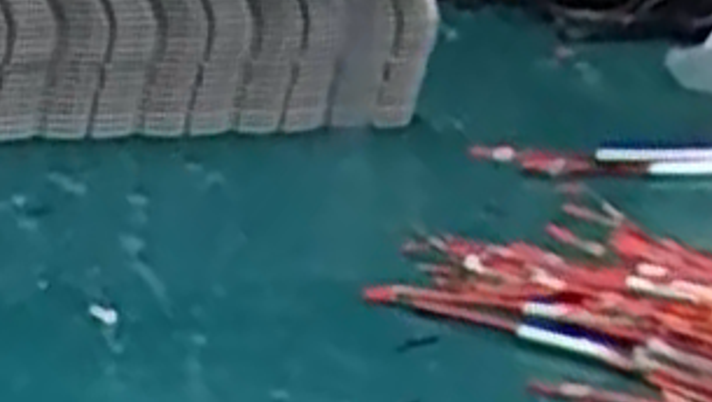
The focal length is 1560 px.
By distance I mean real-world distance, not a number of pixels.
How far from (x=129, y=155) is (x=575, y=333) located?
10.77 inches

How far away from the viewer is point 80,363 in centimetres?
50.8

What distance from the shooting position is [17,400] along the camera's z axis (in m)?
0.48

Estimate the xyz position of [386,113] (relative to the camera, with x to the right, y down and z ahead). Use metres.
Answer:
(0.015, -0.044, 0.788)

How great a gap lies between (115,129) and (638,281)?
1.030 feet

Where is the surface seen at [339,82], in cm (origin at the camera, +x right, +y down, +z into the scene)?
(-0.8, -5.9, 78.7)

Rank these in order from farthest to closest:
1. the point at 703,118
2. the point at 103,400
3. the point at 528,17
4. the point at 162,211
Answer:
the point at 528,17
the point at 703,118
the point at 162,211
the point at 103,400

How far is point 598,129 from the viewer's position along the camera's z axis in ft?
3.04

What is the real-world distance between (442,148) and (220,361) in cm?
29.9

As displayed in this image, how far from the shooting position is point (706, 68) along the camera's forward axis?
857 mm

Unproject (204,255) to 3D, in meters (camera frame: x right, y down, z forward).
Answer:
(-0.058, 0.021, 0.600)

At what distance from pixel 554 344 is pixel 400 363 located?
0.05 m

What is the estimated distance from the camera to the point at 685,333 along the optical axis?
0.52 m

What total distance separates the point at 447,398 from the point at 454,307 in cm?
7.1

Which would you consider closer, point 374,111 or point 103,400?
point 103,400

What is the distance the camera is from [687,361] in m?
0.51

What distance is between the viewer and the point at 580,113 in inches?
37.16

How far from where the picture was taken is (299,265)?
61.4 centimetres

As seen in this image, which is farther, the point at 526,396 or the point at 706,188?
the point at 706,188

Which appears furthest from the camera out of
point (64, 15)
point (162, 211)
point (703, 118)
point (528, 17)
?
point (528, 17)

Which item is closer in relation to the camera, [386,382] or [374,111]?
[386,382]

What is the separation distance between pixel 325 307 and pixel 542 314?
0.08 m

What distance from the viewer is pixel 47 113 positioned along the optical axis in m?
0.75
